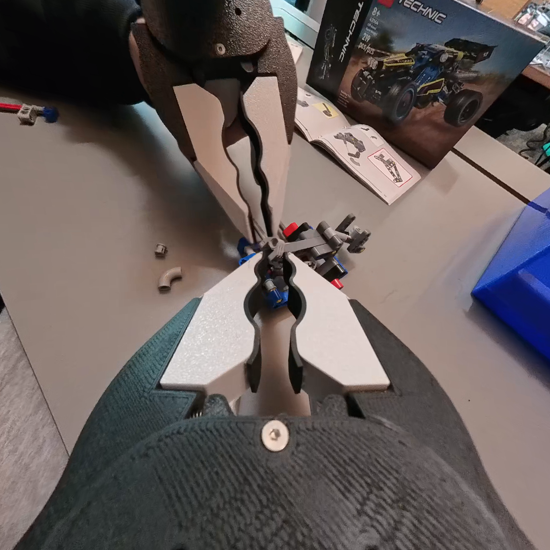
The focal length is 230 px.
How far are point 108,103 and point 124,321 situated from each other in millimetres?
257

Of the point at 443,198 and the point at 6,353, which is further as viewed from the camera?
the point at 443,198

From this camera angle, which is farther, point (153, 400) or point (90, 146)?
point (90, 146)

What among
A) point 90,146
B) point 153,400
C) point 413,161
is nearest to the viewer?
point 153,400

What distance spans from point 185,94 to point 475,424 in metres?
0.296

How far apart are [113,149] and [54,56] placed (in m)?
0.090

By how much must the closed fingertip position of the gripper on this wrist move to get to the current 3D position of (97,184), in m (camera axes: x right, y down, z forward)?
(-0.154, -0.064, 0.048)

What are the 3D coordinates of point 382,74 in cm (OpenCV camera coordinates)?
(14.8, -27.6, 31.7)

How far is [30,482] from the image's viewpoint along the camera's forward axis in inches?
5.83

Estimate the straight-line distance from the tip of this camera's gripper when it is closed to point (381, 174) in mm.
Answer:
239

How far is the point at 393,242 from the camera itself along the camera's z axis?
0.815 feet

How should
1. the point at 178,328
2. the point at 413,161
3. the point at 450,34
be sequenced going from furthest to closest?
the point at 413,161
the point at 450,34
the point at 178,328

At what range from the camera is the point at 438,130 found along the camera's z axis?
313mm

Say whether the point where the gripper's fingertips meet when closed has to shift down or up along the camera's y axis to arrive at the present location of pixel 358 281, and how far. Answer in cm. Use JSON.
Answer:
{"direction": "down", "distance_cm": 2.0}

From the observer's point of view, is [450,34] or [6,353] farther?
[450,34]

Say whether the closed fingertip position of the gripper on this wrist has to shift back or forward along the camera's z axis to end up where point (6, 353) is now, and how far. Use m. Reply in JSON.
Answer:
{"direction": "forward", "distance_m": 0.019}

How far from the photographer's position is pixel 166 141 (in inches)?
9.75

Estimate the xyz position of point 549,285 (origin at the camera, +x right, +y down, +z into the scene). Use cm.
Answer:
(31.7, 1.2, 26.6)

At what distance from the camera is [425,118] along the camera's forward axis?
31.5cm

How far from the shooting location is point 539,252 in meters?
0.173

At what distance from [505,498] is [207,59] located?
1.079 feet

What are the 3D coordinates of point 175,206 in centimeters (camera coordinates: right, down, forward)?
(-9.0, -6.2, 20.8)

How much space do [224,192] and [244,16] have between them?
0.099 metres

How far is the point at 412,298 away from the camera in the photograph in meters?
0.215

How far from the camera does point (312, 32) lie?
55.0 cm

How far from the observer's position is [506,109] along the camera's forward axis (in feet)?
4.045

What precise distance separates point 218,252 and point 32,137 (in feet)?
0.664
